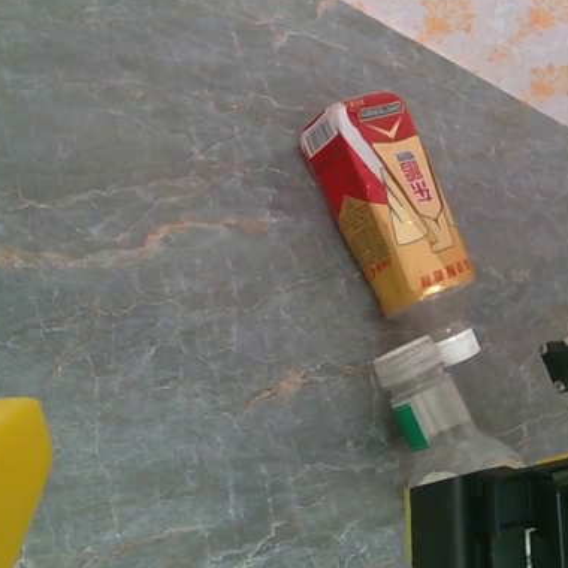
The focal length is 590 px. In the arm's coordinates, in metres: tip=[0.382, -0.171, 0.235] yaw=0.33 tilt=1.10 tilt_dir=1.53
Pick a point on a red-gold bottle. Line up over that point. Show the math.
Red-gold bottle: pixel (387, 202)
Spot straight below the gripper: (47, 505)
Error right in the picture ≈ 0.148 m
Error up in the picture ≈ 0.171 m
Picture right, in the arm's axes = (cos(yaw), sin(yaw)) = (cos(0.33), sin(0.33)) = (0.946, 0.324)
Picture up, in the arm's axes = (-sin(yaw), cos(yaw)) = (-0.324, 0.946)
Move = error right * picture right + error up * picture up = 0.148 * (0.946, 0.324) + 0.171 * (-0.324, 0.946) = (0.085, 0.210) m
Goal = tip + move = (0.382, -0.171) + (0.085, 0.210) = (0.467, 0.039) m
Length of the move = sqrt(0.085^2 + 0.210^2) = 0.227 m
Already lined up (within 0.02 m)? 0.227 >= 0.02, so no
